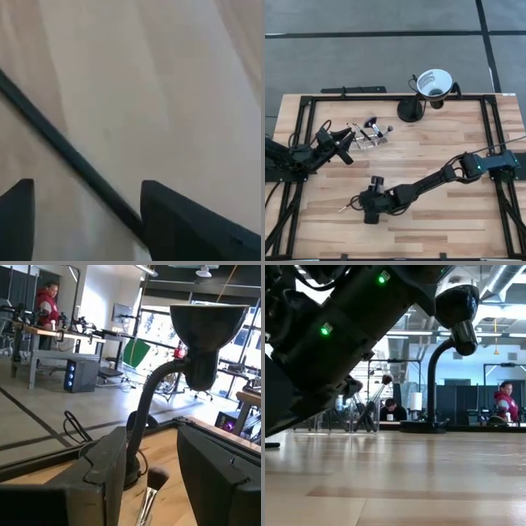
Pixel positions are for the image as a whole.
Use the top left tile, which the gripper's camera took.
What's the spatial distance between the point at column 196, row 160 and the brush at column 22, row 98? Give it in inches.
3 inches
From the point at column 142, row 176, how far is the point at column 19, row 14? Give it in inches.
3 inches
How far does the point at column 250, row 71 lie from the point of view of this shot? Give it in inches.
7 inches
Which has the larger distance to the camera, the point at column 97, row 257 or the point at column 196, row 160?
The point at column 196, row 160
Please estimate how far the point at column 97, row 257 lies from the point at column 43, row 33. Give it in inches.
4 inches
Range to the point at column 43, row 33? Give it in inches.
6 inches
